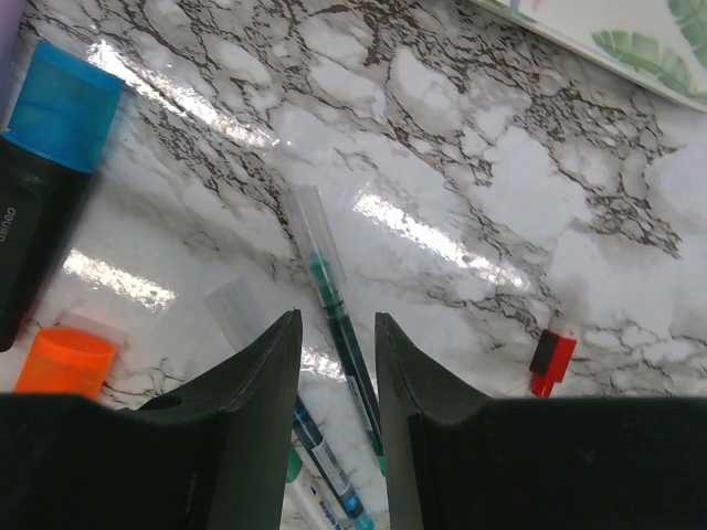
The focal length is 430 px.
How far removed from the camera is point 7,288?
0.15m

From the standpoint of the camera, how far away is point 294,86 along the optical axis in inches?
6.57

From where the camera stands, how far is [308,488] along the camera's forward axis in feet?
0.64

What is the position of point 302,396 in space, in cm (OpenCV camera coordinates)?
(-2.4, 5.7, 19.5)

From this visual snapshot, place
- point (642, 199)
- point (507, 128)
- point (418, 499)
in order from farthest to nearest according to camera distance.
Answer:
1. point (642, 199)
2. point (507, 128)
3. point (418, 499)

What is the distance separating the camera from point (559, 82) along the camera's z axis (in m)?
0.19

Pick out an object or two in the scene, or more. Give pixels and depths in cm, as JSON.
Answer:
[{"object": "stubby black highlighter", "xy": [28, 232], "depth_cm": 14.3}, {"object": "thin green pen", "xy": [333, 304], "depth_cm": 18.2}, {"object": "small red cap", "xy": [551, 362], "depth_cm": 20.9}, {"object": "translucent blue cap", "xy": [61, 99], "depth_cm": 13.6}, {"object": "glossy marble-patterned table", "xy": [464, 199], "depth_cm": 19.4}]

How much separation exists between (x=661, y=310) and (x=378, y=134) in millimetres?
185

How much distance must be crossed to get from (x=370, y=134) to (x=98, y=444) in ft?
0.52

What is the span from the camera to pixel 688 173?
8.67 inches

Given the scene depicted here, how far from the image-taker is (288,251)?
18.0 cm

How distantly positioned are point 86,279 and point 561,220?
209 mm

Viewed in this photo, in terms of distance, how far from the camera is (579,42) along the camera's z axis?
0.18 m

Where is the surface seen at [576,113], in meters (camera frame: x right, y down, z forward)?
(0.101, -0.073, 0.198)

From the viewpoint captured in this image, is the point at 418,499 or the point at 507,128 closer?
the point at 418,499

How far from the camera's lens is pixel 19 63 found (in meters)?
0.14

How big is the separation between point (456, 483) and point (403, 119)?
159 millimetres
